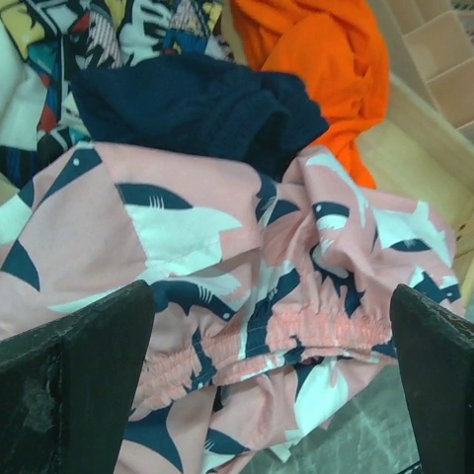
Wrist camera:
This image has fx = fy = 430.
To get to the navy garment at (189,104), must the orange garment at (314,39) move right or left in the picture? left
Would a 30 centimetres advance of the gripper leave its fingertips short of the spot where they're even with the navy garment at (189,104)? no
